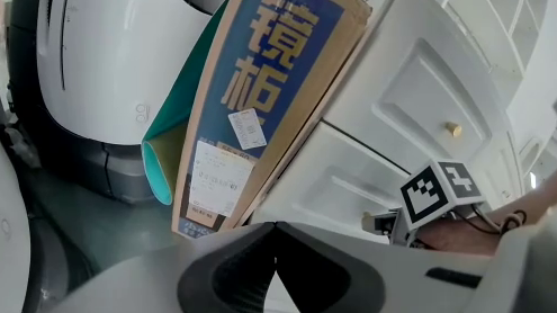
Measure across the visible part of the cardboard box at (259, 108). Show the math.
Physical size ≈ 15.3 cm
Opposite edges: (202, 76), (300, 131)
Size in the image = √((300 − 202)² + (131 − 76)²) = 112 px
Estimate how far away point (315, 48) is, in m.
0.180
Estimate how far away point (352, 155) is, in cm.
26.9
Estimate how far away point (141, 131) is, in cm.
33.7
